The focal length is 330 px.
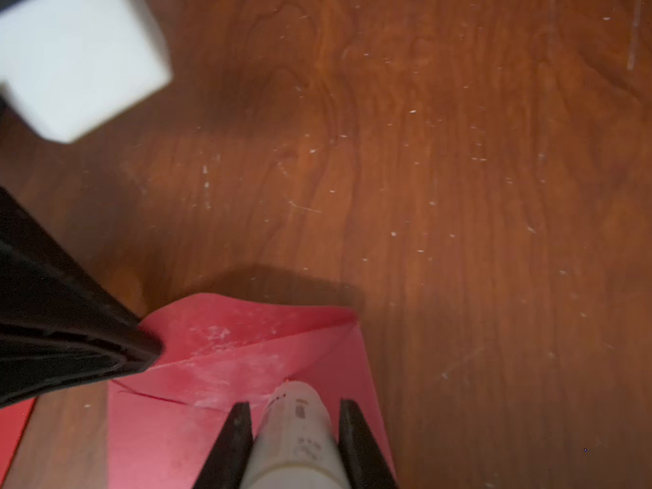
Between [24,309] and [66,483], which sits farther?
[66,483]

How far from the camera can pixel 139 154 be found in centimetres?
16.4

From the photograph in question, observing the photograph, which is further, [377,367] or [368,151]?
[368,151]

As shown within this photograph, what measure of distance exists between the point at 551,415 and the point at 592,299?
0.05 m

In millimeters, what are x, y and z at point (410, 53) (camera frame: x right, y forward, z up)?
(46, 184, 99)

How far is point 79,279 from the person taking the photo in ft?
0.34

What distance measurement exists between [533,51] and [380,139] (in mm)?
98

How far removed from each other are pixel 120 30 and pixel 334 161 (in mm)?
116

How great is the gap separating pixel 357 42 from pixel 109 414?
210mm

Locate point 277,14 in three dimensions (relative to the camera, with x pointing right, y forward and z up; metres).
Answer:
(-0.029, 0.192, 0.129)

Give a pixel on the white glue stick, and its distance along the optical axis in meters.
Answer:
(292, 434), 0.072 meters

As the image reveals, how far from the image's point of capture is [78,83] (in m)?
0.06

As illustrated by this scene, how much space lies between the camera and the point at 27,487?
0.397 ft

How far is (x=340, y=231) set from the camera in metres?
0.15

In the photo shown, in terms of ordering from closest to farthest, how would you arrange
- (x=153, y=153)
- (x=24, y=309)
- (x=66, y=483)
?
1. (x=24, y=309)
2. (x=66, y=483)
3. (x=153, y=153)

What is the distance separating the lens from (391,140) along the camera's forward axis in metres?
0.17

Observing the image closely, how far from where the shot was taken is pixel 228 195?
158mm

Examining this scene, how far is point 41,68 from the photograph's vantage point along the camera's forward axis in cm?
5.5
